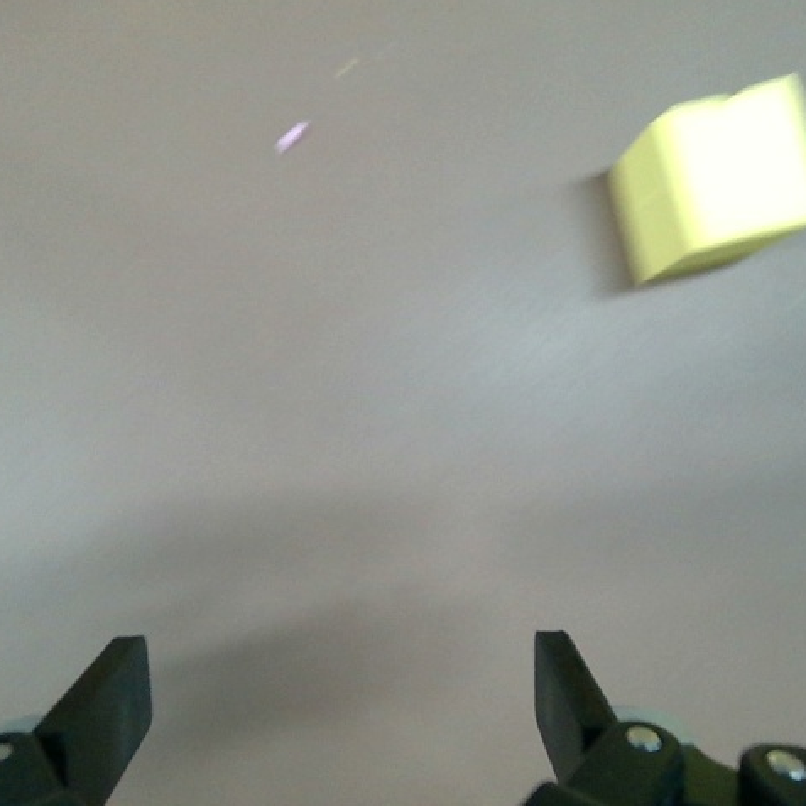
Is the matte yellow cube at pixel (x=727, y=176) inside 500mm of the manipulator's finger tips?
yes

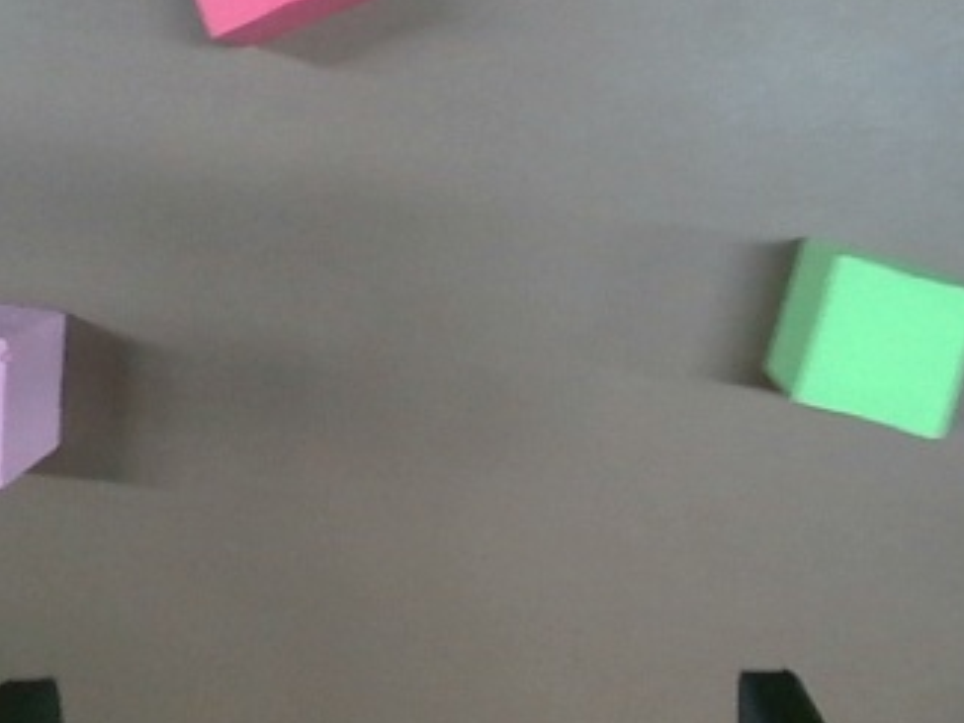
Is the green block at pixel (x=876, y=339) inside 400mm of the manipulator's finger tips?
yes

